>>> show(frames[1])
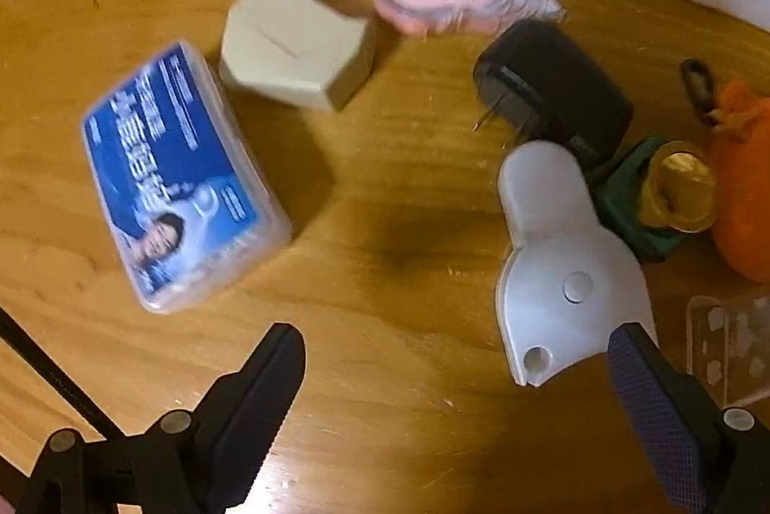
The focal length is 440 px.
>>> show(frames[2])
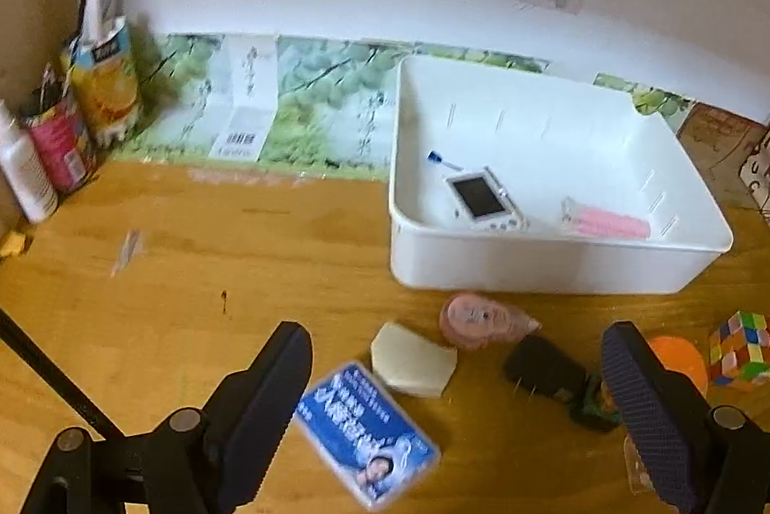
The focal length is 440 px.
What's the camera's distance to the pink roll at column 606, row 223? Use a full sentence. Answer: By my estimate, the pink roll at column 606, row 223 is 16.9 inches from the camera.
